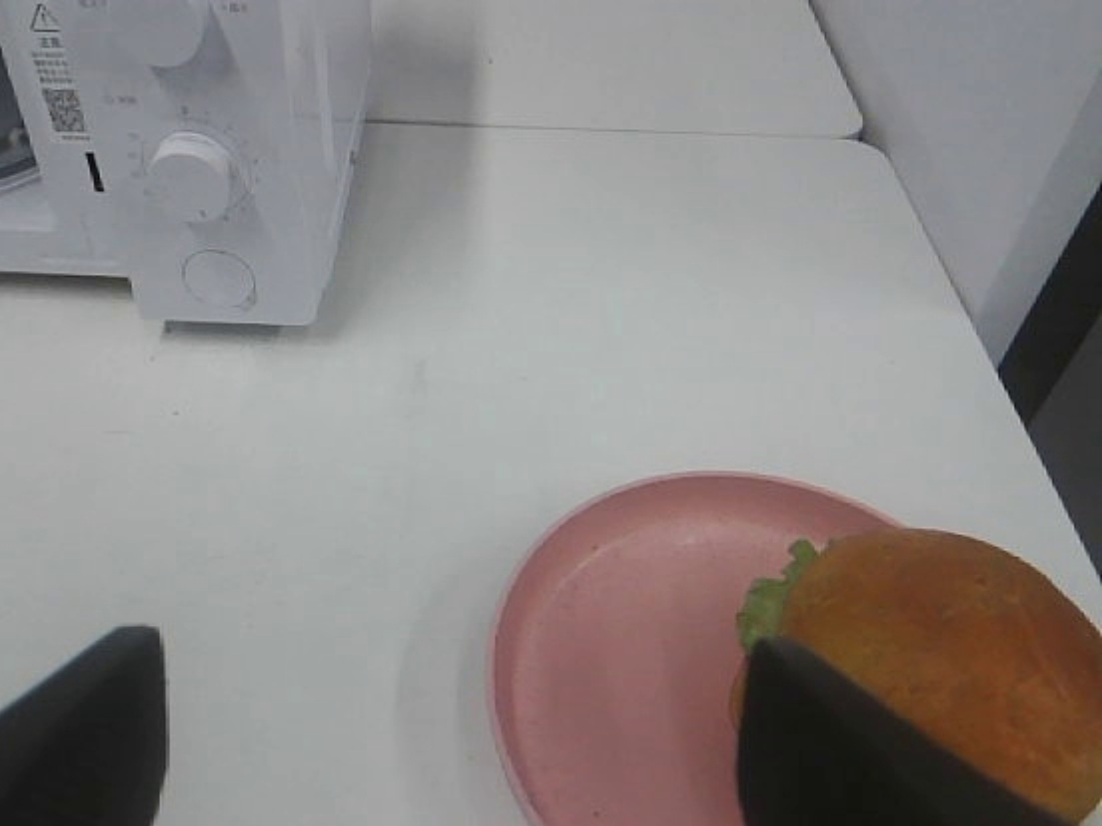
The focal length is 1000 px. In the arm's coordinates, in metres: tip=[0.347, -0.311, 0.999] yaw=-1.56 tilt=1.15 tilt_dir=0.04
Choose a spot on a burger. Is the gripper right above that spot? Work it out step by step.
Burger: pixel (939, 635)
Spot straight below the gripper: below the image
Error right in the image ≈ 0.123 m
Error up in the image ≈ 0.087 m
Image right, in the arm's axes = (cos(yaw), sin(yaw)) = (cos(-1.56), sin(-1.56)) = (0.011, -1.000)
Image up, in the arm's axes = (-sin(yaw), cos(yaw)) = (1.000, 0.011)
Move = error right * image right + error up * image up = 0.123 * (0.011, -1.000) + 0.087 * (1.000, 0.011) = (0.088, -0.122) m
Goal = tip + move = (0.347, -0.311) + (0.088, -0.122) = (0.435, -0.433) m
Distance to move = sqrt(0.088^2 + (-0.122)^2) = 0.150 m
Lined up (within 0.02 m)? 0.150 >= 0.02, so no
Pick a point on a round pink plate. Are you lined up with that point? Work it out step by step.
Round pink plate: pixel (623, 691)
Spot straight below the gripper: below the image
Error right in the image ≈ 0.054 m
Error up in the image ≈ 0.136 m
Image right, in the arm's axes = (cos(yaw), sin(yaw)) = (cos(-1.56), sin(-1.56)) = (0.011, -1.000)
Image up, in the arm's axes = (-sin(yaw), cos(yaw)) = (1.000, 0.011)
Move = error right * image right + error up * image up = 0.054 * (0.011, -1.000) + 0.136 * (1.000, 0.011) = (0.137, -0.053) m
Goal = tip + move = (0.347, -0.311) + (0.137, -0.053) = (0.484, -0.364) m
Distance to move = sqrt(0.137^2 + (-0.053)^2) = 0.147 m
Lined up (within 0.02 m)? 0.147 >= 0.02, so no
